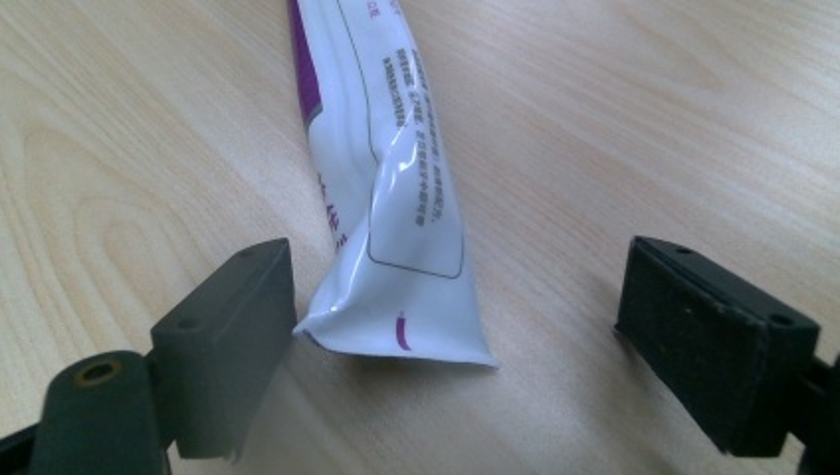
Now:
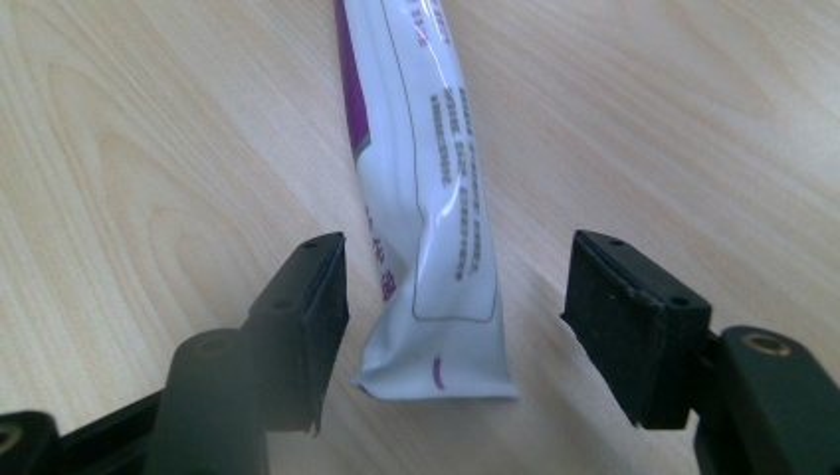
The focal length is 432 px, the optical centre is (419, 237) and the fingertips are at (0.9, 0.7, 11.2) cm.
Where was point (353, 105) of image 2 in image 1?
[304, 79]
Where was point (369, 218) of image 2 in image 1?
[322, 185]
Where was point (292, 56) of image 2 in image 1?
[244, 52]
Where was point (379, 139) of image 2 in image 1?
[331, 104]
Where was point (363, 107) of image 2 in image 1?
[314, 79]
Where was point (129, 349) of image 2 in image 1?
[33, 350]
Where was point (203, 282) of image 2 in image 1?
[132, 270]
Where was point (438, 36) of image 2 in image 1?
[389, 8]
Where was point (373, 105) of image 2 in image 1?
[324, 76]
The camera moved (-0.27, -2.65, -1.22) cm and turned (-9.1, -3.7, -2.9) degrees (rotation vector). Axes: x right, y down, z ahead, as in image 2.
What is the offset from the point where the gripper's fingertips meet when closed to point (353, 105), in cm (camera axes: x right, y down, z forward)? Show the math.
In image 1: (304, 79)
Lens distortion: small
Without the rotation = (304, 79) rotated by (9.1, 3.7, 2.9) degrees = (336, -7)
Shift in y = -7 - 105 = -112 px
Pixels from centre = -7 - 237 = -244 px
Depth = (focal length * move down - pixels from centre * move ahead) / shift = (432 * (-2.65) - (-244) * (-1.22)) / (-112) = (-1144.8 - 297.68) / (-112) = -1442.48 / (-112) = 12.9 cm
Right of the camera = (x - centre x) * depth / focal length = (353 - 419) * 12.9 / 432 = -2.0 cm
Down from the camera = (y - centre y) * depth / focal length = (105 - 237) * 12.9 / 432 = -3.9 cm
From the fingertips = (right, down, depth) - fingertips = (-2.0, -3.9, 12.9) - (0.9, 0.7, 11.2) = (-2.9, -4.6, 1.7) cm
Is that point where the fingertips would close? no
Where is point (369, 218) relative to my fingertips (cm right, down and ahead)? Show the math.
In image 1: (322, 185)
Lens distortion: small
Without the rotation = (322, 185) rotated by (9.1, 3.7, 2.9) degrees = (353, 110)
Shift in y = 110 - 218 = -108 px
Pixels from centre = 110 - 237 = -127 px
Depth = (focal length * move down - pixels from centre * move ahead) / shift = (432 * (-2.65) - (-127) * (-1.22)) / (-108) = (-1144.8 - 154.94) / (-108) = -1299.74 / (-108) = 12.0 cm
Right of the camera = (x - centre x) * depth / focal length = (369 - 419) * 12.0 / 432 = -1.4 cm
Down from the camera = (y - centre y) * depth / focal length = (218 - 237) * 12.0 / 432 = -0.5 cm
From the fingertips = (right, down, depth) - fingertips = (-1.4, -0.5, 12.0) - (0.9, 0.7, 11.2) = (-2.3, -1.2, 0.8) cm
Is that point where the fingertips would close? maybe
